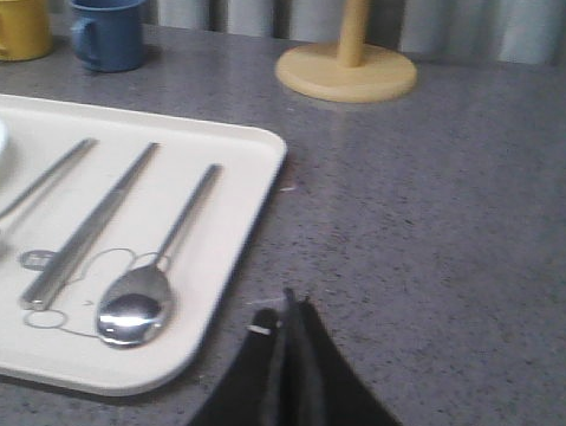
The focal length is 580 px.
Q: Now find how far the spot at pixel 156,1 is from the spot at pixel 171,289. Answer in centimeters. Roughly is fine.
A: Approximately 52 centimeters.
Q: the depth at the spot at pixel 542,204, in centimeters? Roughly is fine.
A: Its depth is about 42 centimeters.
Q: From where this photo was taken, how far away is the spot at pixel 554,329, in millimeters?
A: Somewhere near 319 millimeters.
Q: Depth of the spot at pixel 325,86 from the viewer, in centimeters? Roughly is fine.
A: Estimated at 55 centimeters.
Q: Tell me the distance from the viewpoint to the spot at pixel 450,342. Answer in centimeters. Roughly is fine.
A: About 31 centimeters.
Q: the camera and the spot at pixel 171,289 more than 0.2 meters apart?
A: yes
